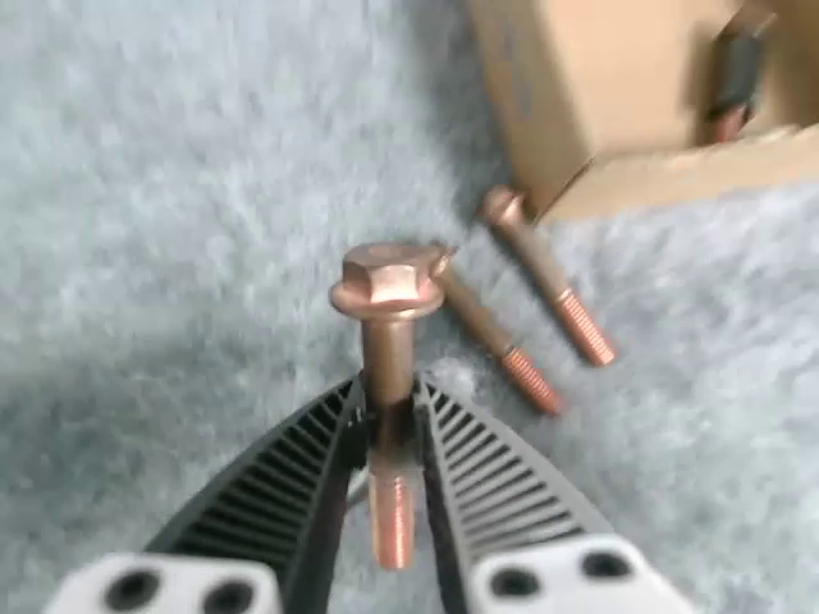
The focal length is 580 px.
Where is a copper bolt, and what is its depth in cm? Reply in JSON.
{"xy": [502, 210], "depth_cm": 22.0}
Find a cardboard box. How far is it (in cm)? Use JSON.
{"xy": [598, 82], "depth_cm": 25.4}
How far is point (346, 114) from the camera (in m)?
0.235
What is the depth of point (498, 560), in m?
0.077
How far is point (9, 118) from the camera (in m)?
0.217
